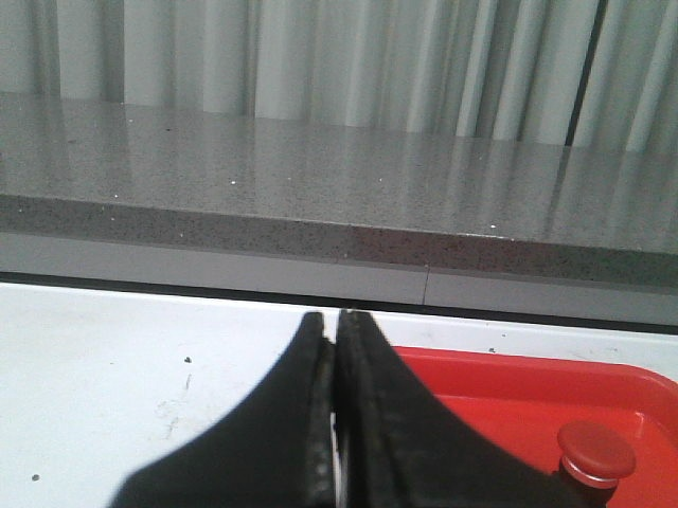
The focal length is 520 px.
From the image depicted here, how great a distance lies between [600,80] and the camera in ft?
3.56

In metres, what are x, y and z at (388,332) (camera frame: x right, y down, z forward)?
(0.048, 0.102, 0.518)

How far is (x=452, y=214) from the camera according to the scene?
23.01 inches

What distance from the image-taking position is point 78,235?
0.54m

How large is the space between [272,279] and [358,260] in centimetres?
9.5

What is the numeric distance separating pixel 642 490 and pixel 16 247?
0.59 m

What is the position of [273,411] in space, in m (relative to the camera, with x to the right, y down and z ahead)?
(-0.010, 0.027, 0.077)

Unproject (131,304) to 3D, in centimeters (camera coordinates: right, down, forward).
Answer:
(-21.0, 7.5, 52.8)

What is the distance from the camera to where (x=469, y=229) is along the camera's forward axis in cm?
54.2

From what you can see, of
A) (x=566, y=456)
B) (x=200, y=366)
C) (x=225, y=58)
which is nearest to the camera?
(x=566, y=456)

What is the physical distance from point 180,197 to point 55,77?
75.4 centimetres

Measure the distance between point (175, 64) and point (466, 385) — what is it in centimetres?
93.8

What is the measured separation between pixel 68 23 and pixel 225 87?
0.32 meters

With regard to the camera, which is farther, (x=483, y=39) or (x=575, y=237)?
(x=483, y=39)

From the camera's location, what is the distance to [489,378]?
428 millimetres

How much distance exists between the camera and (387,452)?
0.07m

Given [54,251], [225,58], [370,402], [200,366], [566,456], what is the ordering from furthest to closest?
[225,58] > [54,251] > [200,366] > [566,456] > [370,402]

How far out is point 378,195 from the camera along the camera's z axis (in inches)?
24.89

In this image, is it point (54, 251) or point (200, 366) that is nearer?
point (200, 366)

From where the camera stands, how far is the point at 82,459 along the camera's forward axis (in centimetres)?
33.8

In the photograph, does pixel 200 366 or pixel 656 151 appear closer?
pixel 200 366

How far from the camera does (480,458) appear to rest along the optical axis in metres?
0.07

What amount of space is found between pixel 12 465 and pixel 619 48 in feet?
3.97
